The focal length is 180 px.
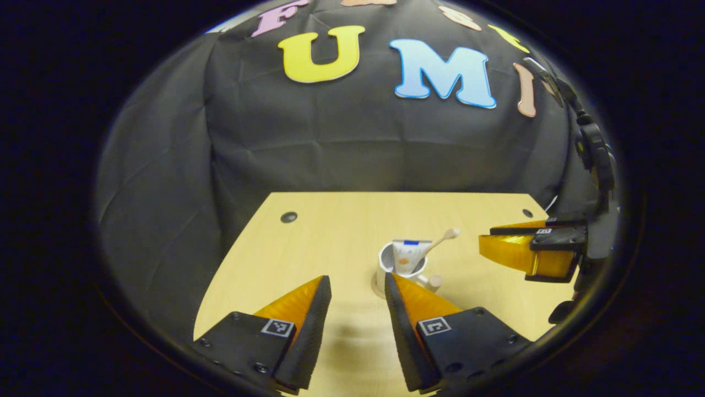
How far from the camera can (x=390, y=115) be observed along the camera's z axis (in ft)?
1.539

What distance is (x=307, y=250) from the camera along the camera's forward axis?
32.4cm

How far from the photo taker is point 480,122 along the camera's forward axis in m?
0.425

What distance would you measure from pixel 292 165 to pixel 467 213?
58.6 centimetres

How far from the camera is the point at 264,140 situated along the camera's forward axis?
54.3 cm

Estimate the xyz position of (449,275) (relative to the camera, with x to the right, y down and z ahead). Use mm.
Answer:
(166, 142, 248)

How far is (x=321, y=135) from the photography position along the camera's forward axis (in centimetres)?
52.5

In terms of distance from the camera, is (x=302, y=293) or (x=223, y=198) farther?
(x=223, y=198)

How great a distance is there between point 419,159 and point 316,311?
0.569 meters

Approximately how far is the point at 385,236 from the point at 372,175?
0.308 m

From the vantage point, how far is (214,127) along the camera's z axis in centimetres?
49.9

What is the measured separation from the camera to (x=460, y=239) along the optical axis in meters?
0.314

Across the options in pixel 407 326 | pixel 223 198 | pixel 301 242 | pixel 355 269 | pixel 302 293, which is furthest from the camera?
pixel 223 198

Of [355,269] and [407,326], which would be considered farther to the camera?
[355,269]

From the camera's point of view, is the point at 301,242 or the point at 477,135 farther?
the point at 477,135

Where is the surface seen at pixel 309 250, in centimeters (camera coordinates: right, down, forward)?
(-8.6, 10.3, 32.5)

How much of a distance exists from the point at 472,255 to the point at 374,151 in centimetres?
43.9

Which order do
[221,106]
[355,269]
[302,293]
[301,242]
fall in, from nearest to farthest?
[302,293], [355,269], [301,242], [221,106]

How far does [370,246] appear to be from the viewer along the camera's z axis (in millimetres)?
327

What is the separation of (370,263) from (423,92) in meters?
0.543

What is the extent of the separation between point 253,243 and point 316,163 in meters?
0.370

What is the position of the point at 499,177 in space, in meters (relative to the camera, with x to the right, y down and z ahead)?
(0.588, -0.117, 0.518)

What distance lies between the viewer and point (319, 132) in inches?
20.44
